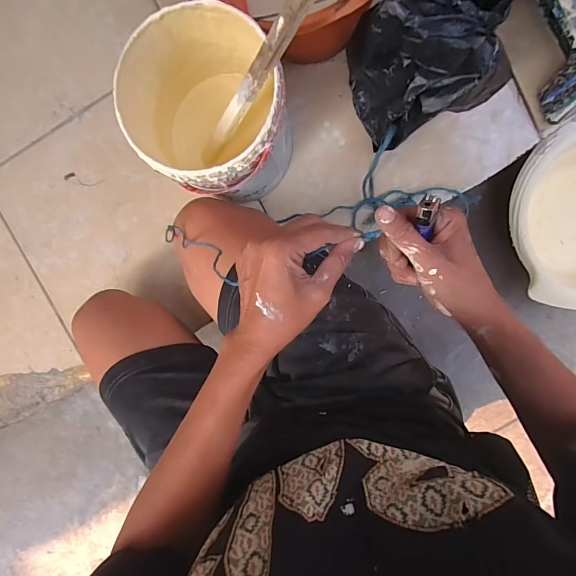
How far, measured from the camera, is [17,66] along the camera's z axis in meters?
0.63

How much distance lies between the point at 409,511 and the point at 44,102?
76.5 centimetres

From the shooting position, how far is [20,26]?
0.62m

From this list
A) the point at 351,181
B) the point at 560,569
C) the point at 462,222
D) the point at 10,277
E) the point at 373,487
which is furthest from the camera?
the point at 10,277

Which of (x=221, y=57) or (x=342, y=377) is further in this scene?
(x=221, y=57)

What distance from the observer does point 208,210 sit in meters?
0.50

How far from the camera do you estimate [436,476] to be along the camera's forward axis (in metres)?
0.24

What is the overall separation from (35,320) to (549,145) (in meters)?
0.89

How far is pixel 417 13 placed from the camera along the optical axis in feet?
1.29

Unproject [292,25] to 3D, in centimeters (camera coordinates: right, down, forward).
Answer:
(0.4, -23.0, 34.3)

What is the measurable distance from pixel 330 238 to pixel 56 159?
22.07 inches

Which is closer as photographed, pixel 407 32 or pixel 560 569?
pixel 560 569

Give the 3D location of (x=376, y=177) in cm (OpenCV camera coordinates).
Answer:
(13.4, -16.5, 57.3)

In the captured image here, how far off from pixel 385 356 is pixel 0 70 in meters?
0.76

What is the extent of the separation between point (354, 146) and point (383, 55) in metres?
0.14

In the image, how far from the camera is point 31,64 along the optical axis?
0.62m

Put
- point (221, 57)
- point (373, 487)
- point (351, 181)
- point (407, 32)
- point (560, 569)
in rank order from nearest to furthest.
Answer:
point (560, 569) < point (373, 487) < point (407, 32) < point (221, 57) < point (351, 181)

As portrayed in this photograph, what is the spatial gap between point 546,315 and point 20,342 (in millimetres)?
964

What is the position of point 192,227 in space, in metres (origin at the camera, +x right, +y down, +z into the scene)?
(-0.124, -0.078, 0.489)

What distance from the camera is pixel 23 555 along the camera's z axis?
80.8 cm

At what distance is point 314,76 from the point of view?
575 mm

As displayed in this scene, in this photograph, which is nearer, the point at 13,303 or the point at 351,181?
the point at 351,181

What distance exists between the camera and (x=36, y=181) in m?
0.63
